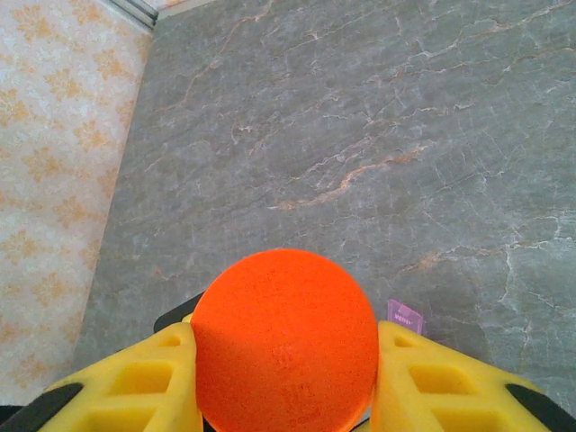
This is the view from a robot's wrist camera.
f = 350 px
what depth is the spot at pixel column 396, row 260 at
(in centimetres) 32 centimetres.
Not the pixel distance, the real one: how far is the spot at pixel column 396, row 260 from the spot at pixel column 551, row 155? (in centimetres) 15 centimetres.
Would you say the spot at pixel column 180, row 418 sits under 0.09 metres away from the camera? Yes.
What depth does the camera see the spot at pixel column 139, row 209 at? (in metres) 0.57 metres.
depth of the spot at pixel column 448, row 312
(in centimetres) 29 centimetres.
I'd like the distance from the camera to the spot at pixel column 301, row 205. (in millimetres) 389 millimetres.
